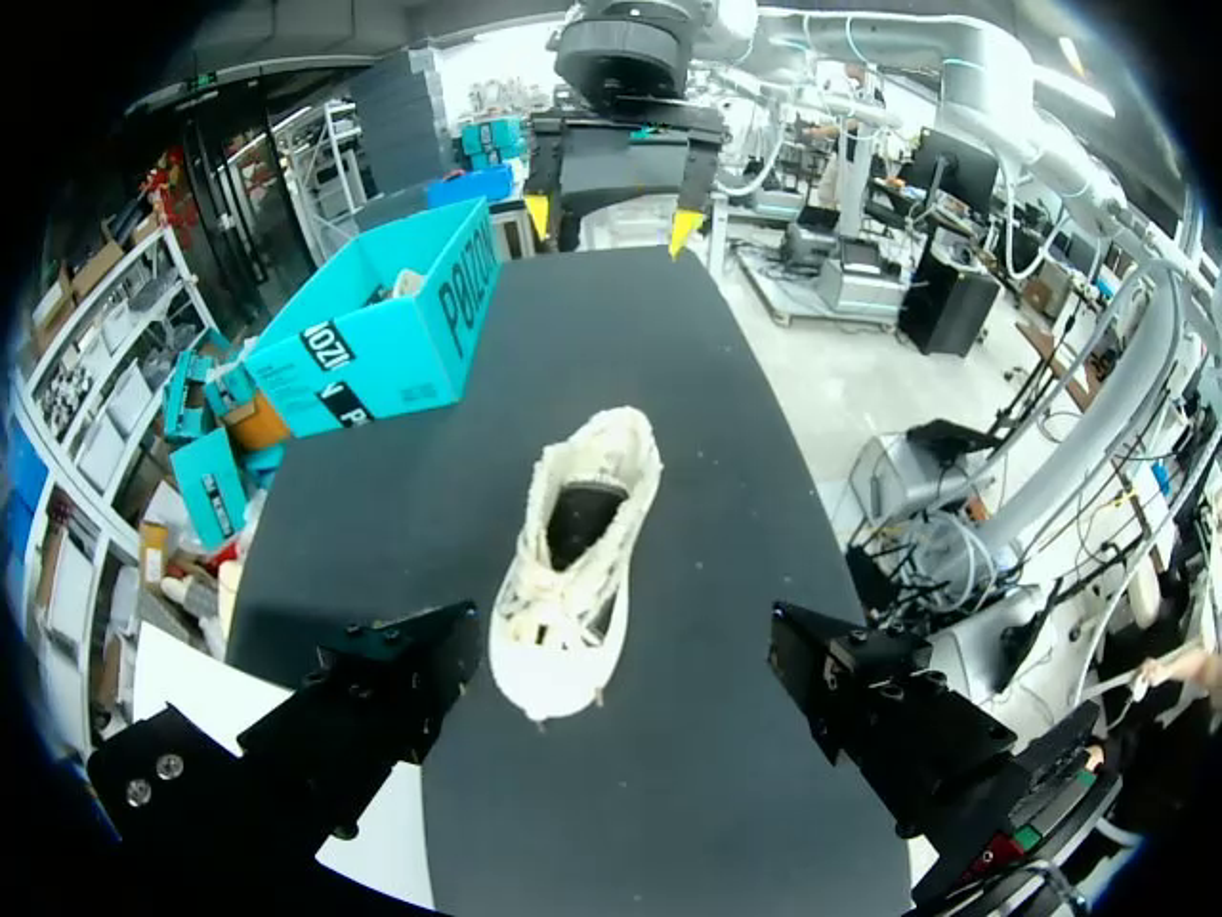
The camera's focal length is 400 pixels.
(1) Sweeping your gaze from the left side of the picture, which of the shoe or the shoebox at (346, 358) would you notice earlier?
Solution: the shoebox
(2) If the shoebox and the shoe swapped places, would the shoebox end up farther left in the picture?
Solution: no
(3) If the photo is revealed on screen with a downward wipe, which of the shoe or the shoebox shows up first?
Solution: the shoebox
